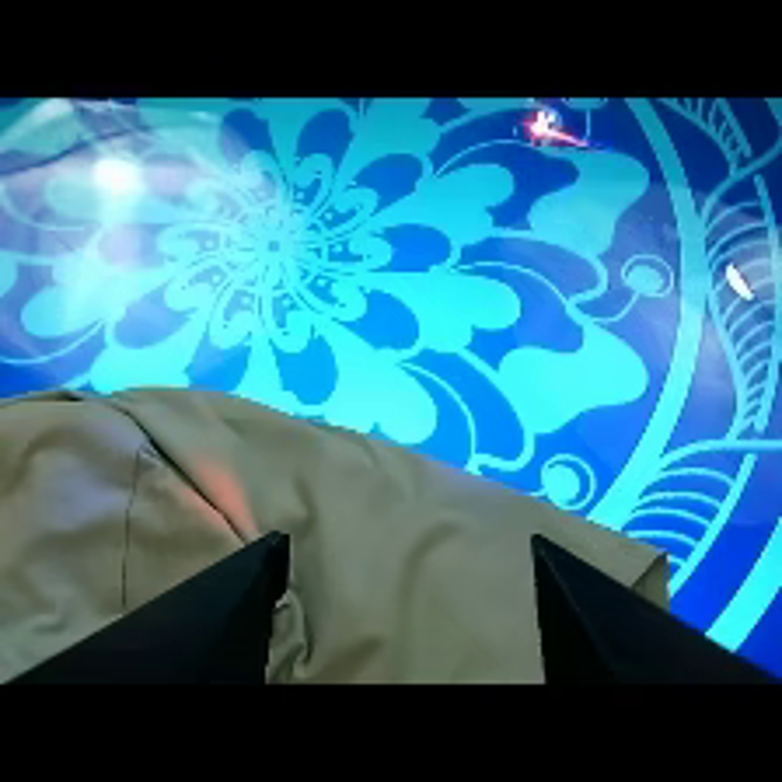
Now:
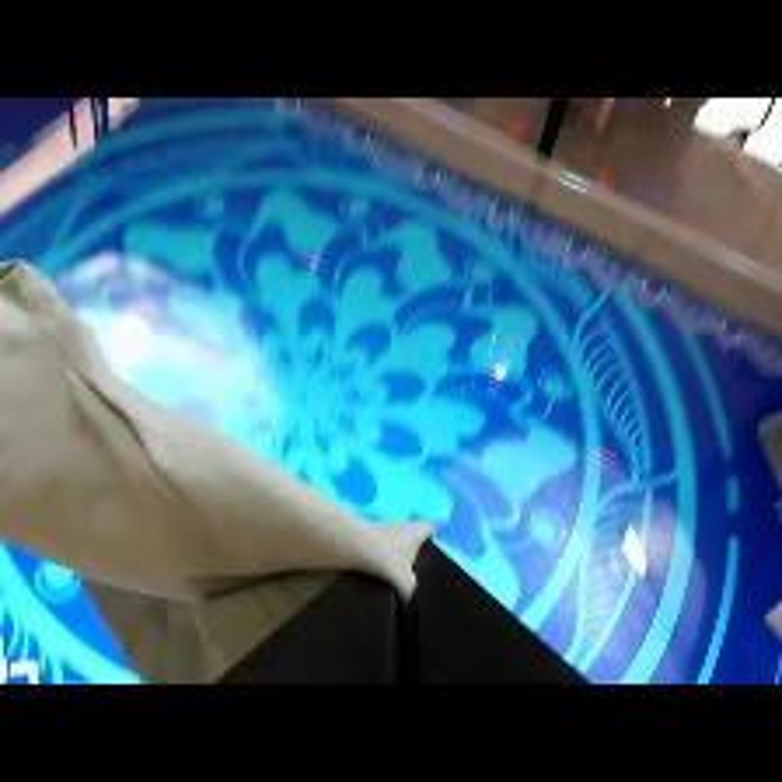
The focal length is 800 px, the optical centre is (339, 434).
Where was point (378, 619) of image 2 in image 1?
on the gripper
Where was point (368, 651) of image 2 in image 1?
on the gripper
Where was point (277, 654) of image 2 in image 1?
on the gripper
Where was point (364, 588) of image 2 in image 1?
on the gripper
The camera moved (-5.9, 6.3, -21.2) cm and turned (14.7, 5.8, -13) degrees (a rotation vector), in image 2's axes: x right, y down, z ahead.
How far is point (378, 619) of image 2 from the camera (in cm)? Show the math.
In image 1: it moves with the camera, so can't triangulate
Depth ≈ 12.5 cm
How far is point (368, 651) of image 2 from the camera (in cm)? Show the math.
In image 1: it moves with the camera, so can't triangulate
Depth ≈ 11.4 cm
